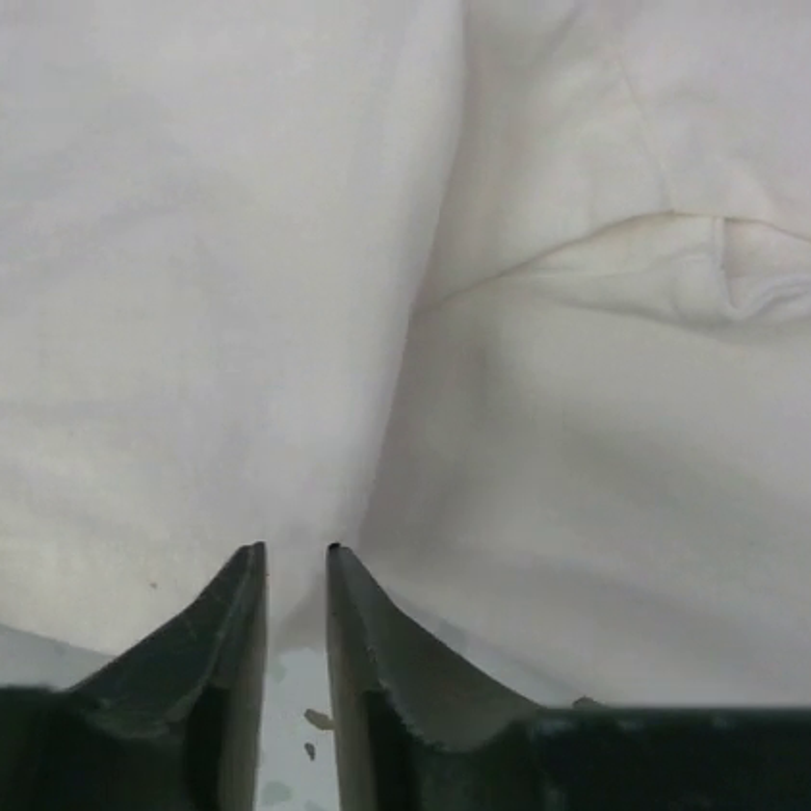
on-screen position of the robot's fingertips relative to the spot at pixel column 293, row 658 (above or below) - Above.
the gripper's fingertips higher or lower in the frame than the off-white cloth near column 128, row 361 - Lower.
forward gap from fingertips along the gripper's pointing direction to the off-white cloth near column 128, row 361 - 0.06 m.
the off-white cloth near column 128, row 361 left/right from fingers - Left 0.04 m.
